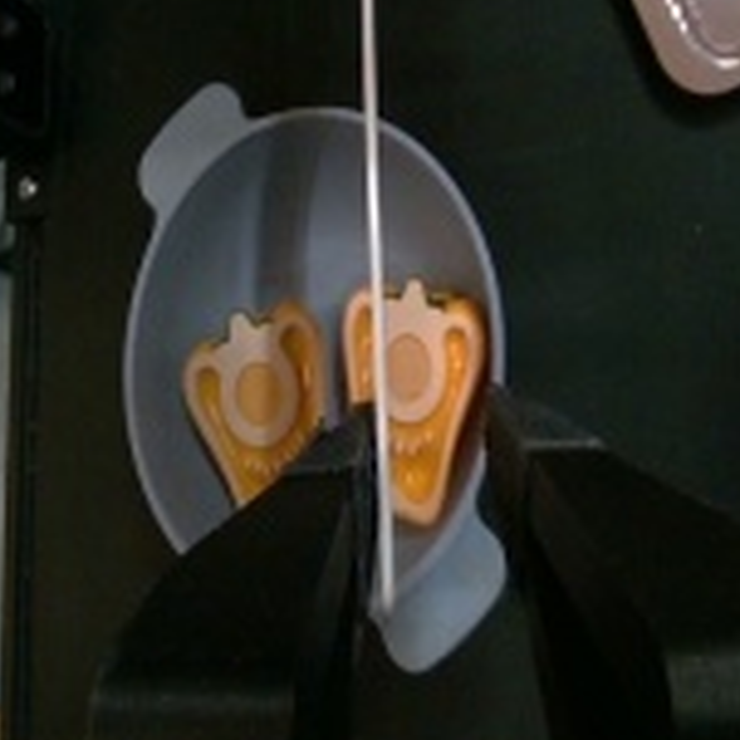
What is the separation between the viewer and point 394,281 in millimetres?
254

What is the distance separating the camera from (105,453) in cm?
28.6

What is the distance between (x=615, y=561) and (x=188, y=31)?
0.264 m

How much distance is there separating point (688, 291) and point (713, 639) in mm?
193

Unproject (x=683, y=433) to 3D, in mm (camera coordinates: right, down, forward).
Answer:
(101, 15, 244)

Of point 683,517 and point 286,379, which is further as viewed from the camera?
point 286,379

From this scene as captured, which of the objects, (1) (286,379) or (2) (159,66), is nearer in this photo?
(1) (286,379)

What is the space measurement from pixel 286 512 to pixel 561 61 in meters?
0.209

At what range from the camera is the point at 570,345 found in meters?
0.255

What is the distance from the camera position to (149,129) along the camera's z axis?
0.301 m

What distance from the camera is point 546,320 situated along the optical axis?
0.847 ft

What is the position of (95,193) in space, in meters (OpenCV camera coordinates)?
(-0.107, -0.052, 0.302)

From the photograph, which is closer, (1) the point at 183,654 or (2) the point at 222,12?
(1) the point at 183,654

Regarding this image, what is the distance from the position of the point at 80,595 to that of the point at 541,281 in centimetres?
18.3

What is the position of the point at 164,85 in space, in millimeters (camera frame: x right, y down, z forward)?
(-80, -84, 302)

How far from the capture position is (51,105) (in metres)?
0.310

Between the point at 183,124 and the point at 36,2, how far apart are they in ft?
0.302

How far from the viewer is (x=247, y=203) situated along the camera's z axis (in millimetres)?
254

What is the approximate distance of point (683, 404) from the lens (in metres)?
0.245

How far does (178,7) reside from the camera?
1.001 ft

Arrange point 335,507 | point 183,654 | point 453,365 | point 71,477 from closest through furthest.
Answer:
point 183,654
point 335,507
point 453,365
point 71,477

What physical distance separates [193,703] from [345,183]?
0.593ft

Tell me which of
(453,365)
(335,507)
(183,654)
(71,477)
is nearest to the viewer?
(183,654)
